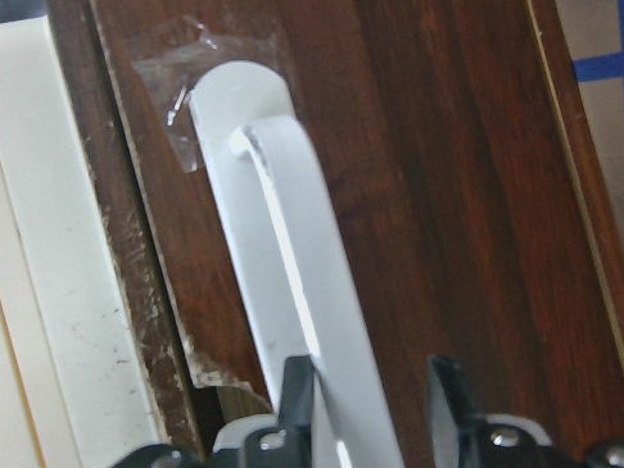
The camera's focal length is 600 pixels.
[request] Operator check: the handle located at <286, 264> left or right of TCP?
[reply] left
